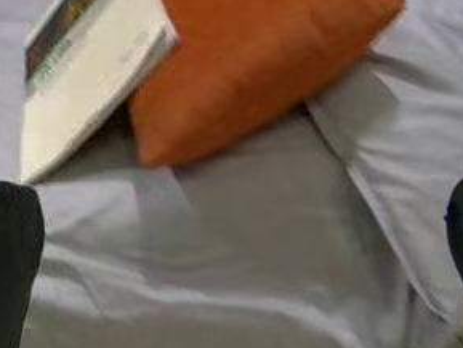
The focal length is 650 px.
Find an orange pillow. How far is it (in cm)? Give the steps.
Position in the image: (273, 16)
Edge pixels: (173, 24), (395, 15)
Span in the image = sqrt((395 - 173)^2 + (24 - 15)^2) = 222 px
True span: about 17.4 cm
Distance = focal length * true span / span in the image = 650 * 17.4 / 222 = 50.9 cm
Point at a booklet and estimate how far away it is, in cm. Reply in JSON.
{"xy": [106, 32], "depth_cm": 59.4}
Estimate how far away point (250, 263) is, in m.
0.55
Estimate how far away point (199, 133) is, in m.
0.49
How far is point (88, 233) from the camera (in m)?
0.53
